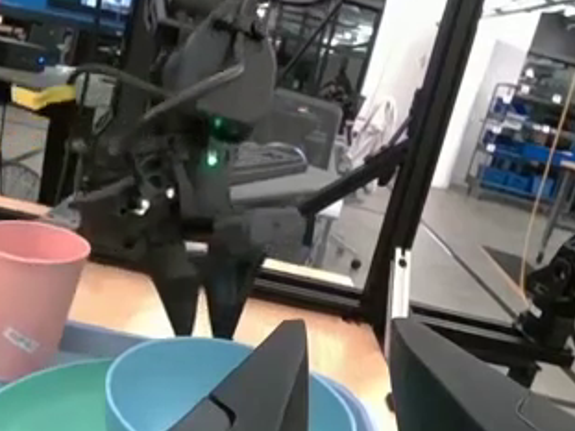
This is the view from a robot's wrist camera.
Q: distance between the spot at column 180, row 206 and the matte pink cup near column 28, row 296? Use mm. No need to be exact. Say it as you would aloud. one hundred twenty-seven millimetres
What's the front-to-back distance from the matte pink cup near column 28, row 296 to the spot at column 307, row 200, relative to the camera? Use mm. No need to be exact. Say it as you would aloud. three hundred thirty-six millimetres
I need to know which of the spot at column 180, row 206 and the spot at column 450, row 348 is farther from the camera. the spot at column 180, row 206
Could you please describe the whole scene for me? This looks like a robotics workspace, with a dark robot arm reaching down over a light wooden surface behind some colourful dishware. Black frame bars cross the view, and a grey chair and shelves with blue bins can be seen in the room beyond.
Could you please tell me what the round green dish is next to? The green dish is next to the blue bowl-like container, with the pink cup just behind it.
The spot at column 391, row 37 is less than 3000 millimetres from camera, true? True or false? false
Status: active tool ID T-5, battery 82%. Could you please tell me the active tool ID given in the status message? The active tool ID is T-5.
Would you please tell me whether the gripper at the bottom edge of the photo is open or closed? The gripper is open, as there is a visible gap between its two dark fingers.
